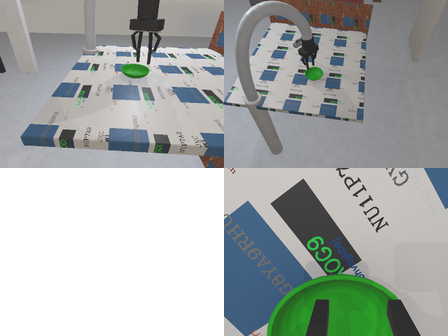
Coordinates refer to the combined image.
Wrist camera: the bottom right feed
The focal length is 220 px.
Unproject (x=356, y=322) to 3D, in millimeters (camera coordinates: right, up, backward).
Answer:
(17, -59, -186)

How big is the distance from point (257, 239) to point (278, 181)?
45mm

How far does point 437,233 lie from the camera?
0.17 m

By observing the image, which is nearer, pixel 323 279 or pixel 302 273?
pixel 323 279

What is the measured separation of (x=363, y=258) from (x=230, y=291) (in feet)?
0.36

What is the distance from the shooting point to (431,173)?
0.15 m

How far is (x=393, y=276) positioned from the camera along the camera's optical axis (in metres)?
0.18

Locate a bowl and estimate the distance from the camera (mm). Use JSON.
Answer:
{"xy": [345, 305], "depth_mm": 180}

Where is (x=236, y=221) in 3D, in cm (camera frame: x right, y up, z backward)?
(-7.1, 2.2, -16.0)

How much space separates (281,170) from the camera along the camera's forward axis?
149 millimetres

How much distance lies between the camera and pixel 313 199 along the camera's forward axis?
15.6 centimetres

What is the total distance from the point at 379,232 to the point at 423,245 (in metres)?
0.04

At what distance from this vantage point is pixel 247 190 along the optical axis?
15.3cm

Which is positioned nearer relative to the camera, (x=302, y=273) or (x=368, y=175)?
(x=368, y=175)

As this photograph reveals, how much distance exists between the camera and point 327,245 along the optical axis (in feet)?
0.55

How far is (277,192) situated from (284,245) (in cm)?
3.9

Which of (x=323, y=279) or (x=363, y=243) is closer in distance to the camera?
(x=323, y=279)

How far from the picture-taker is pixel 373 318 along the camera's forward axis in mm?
185
